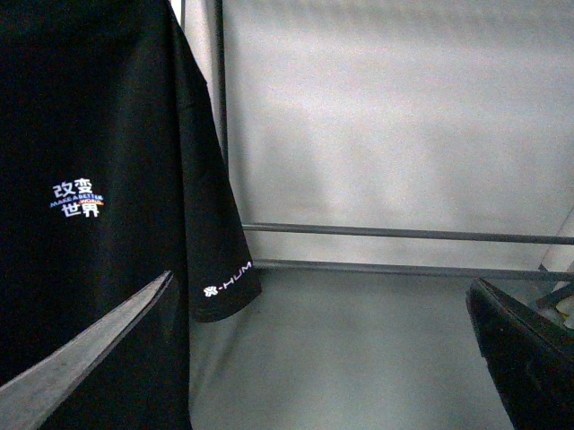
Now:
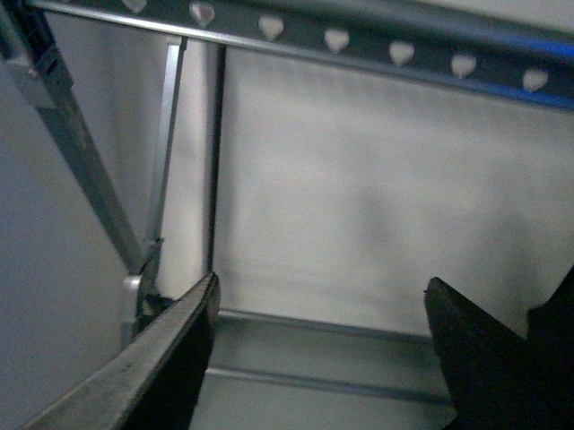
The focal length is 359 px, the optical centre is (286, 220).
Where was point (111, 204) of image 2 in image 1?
hidden
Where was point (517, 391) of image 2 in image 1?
on the gripper
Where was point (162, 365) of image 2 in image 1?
on the gripper
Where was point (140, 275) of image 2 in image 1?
hidden
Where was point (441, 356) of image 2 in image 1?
on the gripper
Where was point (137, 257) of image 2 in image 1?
hidden
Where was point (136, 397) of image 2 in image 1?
on the gripper
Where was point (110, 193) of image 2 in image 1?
hidden
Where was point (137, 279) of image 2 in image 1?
hidden
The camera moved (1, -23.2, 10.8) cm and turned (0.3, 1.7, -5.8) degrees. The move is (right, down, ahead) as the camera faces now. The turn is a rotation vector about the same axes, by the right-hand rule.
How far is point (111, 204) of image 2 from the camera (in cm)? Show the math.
Match in image 1: hidden, so can't triangulate
Estimated depth ≈ 58.6 cm
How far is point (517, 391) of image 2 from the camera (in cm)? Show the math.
Match in image 1: it moves with the camera, so can't triangulate
Estimated depth ≈ 6.6 cm
